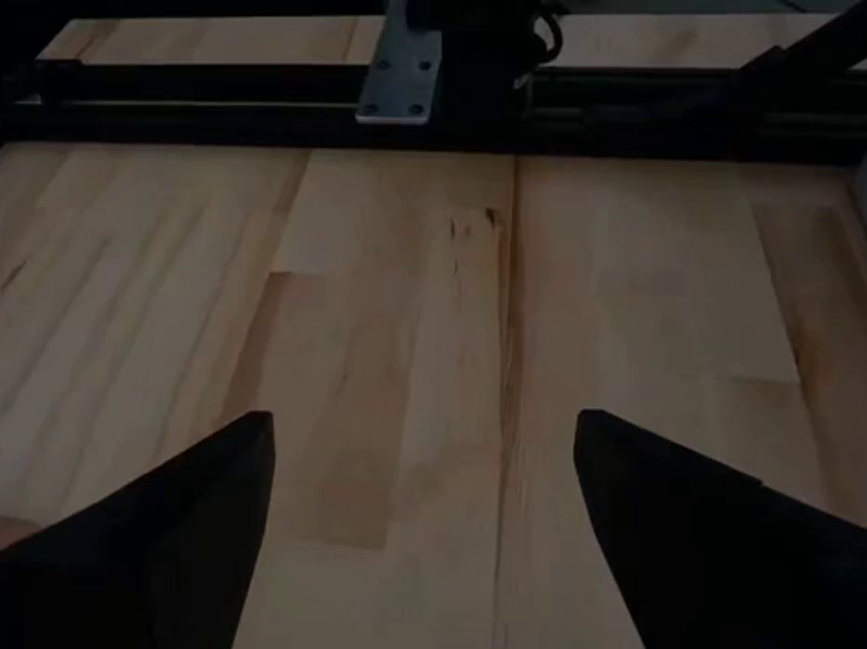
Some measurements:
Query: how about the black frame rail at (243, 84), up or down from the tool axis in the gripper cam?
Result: up
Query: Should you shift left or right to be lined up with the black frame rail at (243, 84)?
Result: left
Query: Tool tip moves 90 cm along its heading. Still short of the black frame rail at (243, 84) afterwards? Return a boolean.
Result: false
